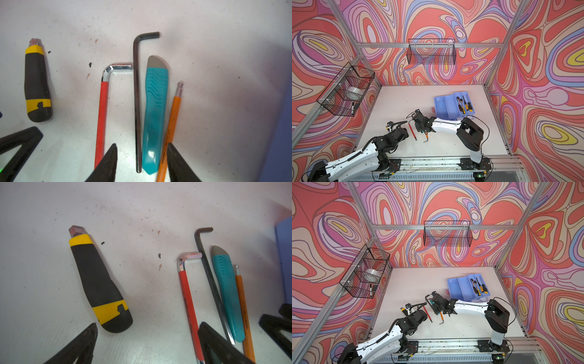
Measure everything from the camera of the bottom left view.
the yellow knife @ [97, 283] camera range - 5.3 in
